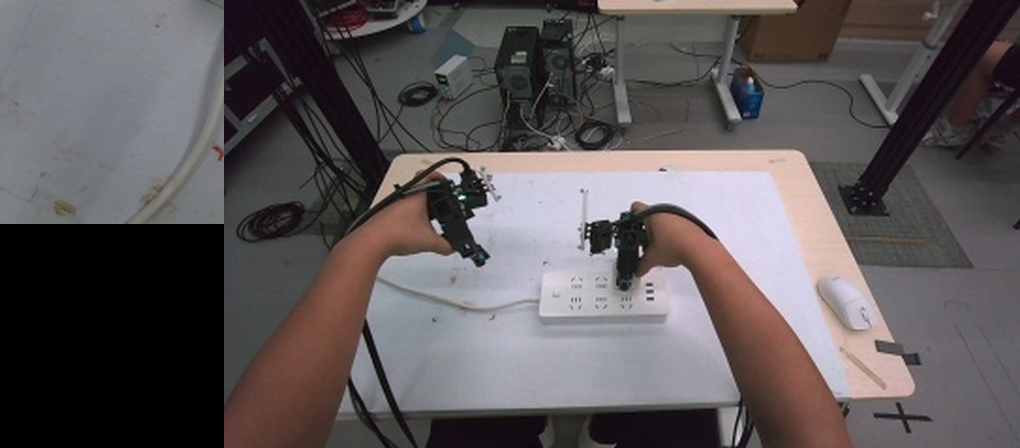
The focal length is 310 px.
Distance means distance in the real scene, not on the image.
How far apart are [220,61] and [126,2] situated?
0.072m

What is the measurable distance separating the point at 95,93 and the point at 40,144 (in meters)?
0.051

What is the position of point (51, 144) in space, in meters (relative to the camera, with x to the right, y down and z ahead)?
(-0.042, 0.022, 0.205)

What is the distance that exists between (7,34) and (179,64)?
11.3 cm

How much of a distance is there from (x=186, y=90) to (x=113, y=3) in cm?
7.3

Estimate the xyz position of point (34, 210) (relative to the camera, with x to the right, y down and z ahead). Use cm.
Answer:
(-5.5, 7.0, 20.9)

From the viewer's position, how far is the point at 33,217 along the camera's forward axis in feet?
0.686

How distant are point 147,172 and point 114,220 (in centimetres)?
4.1

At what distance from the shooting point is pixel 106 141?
207 mm

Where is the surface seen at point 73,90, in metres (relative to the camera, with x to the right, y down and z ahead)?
(-0.026, -0.014, 0.203)

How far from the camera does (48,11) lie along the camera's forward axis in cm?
19.8

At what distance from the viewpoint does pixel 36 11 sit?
0.648 feet

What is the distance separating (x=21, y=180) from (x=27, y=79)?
0.230ft

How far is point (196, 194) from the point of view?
21.4 cm

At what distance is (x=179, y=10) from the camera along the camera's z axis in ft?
0.665

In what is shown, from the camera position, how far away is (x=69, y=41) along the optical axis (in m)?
0.200

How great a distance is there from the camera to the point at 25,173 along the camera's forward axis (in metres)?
0.206

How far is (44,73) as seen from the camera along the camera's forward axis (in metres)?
0.201
